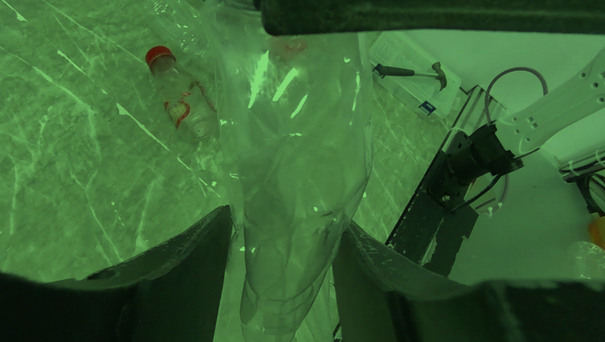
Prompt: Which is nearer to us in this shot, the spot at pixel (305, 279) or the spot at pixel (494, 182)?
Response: the spot at pixel (305, 279)

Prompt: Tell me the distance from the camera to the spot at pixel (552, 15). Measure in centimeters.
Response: 5.6 cm

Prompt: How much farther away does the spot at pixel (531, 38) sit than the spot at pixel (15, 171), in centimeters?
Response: 33.3 cm

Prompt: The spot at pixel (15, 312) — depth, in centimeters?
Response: 3.6 cm

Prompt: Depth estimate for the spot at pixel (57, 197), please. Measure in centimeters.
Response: 38.4 cm

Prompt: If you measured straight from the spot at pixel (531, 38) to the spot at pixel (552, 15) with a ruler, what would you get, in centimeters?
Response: 82.8 cm

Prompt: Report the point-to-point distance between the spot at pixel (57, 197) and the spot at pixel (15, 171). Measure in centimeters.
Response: 5.5 cm

